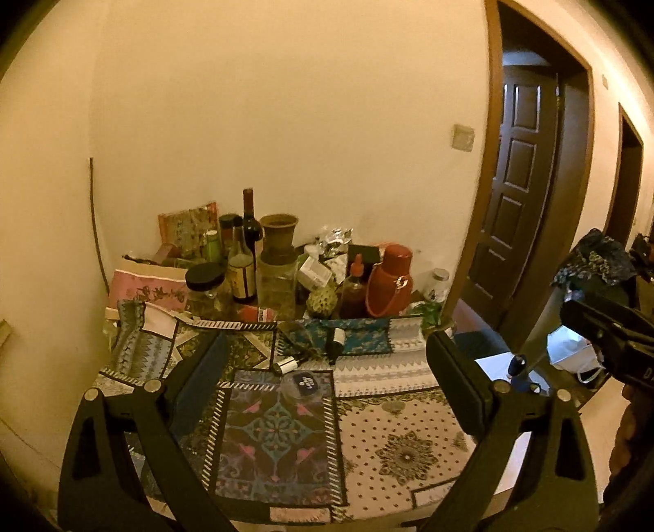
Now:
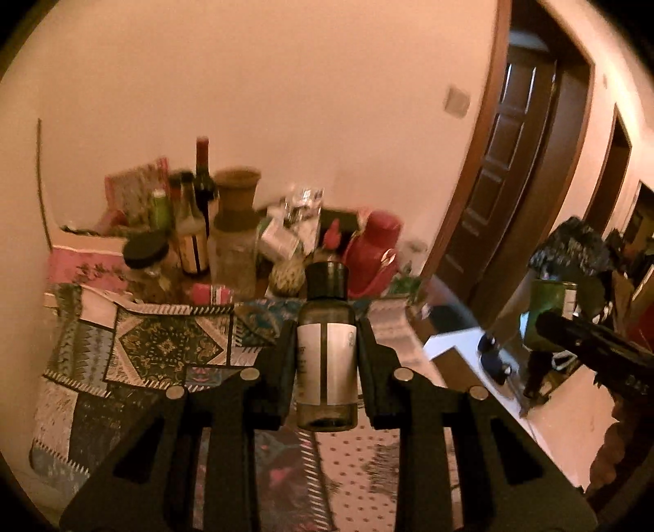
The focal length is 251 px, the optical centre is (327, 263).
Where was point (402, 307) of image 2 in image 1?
[419, 325]
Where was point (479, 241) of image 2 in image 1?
[506, 267]
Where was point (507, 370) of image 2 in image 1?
[536, 390]
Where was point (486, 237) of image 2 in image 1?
[511, 262]
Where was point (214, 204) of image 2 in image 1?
[260, 243]
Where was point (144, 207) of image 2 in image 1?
[196, 243]
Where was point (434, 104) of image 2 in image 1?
[442, 143]
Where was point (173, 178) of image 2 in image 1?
[223, 220]
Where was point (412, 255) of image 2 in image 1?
[435, 283]
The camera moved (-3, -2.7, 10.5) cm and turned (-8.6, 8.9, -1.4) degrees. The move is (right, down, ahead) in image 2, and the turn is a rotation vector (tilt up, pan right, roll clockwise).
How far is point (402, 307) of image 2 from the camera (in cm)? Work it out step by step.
Match in image 1: (419, 325)
Lens distortion: too large to triangulate
Estimated depth ≈ 48.4 cm
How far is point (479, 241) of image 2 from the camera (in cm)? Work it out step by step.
Match in image 1: (506, 267)
Lens distortion: too large to triangulate
Estimated depth ≈ 147.4 cm
